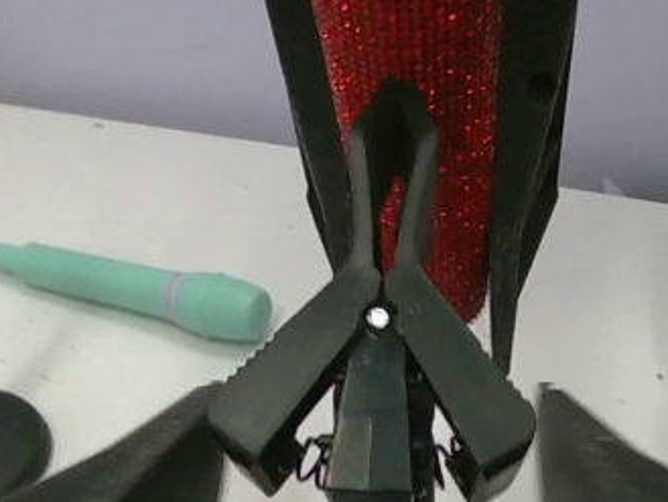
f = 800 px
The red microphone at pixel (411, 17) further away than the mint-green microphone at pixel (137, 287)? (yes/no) No.
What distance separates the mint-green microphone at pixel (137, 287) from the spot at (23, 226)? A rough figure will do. Approximately 18 centimeters.
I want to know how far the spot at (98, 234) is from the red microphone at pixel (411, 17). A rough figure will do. Approximately 58 centimeters.
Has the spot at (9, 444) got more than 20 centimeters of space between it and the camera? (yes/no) Yes.
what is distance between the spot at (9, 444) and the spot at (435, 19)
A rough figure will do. Approximately 43 centimeters.
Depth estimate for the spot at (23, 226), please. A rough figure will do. Approximately 70 centimeters.
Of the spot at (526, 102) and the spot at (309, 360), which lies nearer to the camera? The spot at (309, 360).
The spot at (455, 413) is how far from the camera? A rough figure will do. Approximately 12 centimeters.
